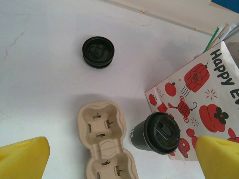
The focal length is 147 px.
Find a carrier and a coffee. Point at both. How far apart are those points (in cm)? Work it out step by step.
Carrier: pixel (102, 134), depth ≈ 35.9 cm
Coffee: pixel (157, 132), depth ≈ 29.5 cm
Offset in the image plane ≈ 12.0 cm
Depth offset = 35.9 - 29.5 = 6.4 cm
Total distance = sqrt(offset in the image plane^2 + depth offset^2) = sqrt(12.0^2 + 6.4^2) = 13.6 cm
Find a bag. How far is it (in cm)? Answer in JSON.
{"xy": [197, 93], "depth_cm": 29.7}
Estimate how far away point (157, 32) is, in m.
0.62
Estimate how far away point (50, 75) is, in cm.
38.1
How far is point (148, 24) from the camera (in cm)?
61.7
